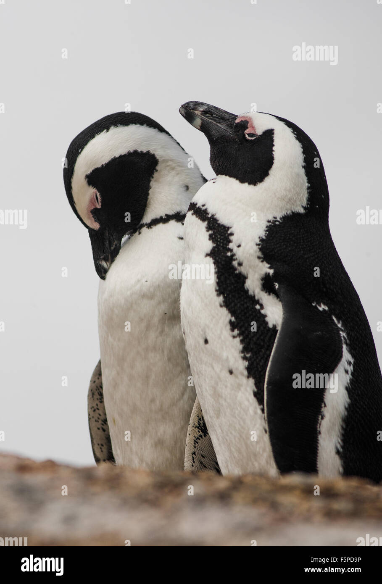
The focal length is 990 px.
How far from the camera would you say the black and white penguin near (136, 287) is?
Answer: 952 millimetres.
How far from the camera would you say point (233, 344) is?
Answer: 838 millimetres.
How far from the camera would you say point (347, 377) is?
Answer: 827 millimetres.
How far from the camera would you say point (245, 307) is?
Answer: 839 millimetres.
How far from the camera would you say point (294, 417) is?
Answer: 793 millimetres.
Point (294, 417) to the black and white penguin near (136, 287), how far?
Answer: 235 millimetres.
